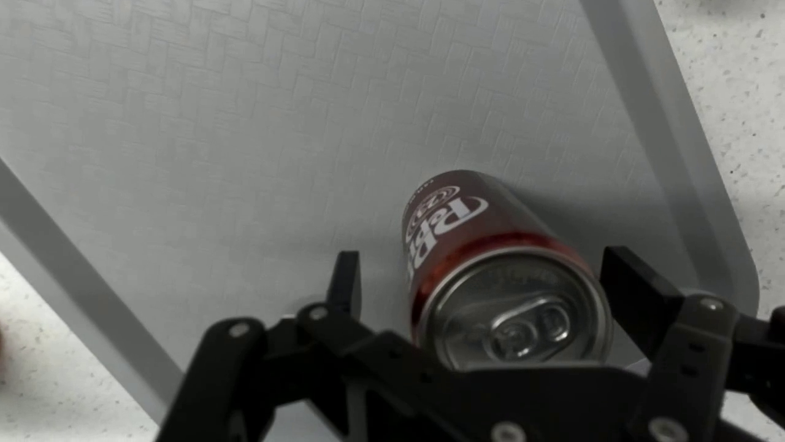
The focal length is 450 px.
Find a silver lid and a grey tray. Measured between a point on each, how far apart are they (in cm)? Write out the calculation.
Silver lid: pixel (519, 314), depth ≈ 12.7 cm
Grey tray: pixel (230, 129), depth ≈ 21.0 cm
Gap in the image plane ≈ 13.2 cm
Depth gap = 21.0 - 12.7 = 8.3 cm
Total distance = √(gap in the image plane² + depth gap²) = √(13.2² + 8.3²) = 15.6 cm
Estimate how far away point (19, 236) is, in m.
0.210
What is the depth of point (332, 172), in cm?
21.6
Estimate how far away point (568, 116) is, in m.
0.210
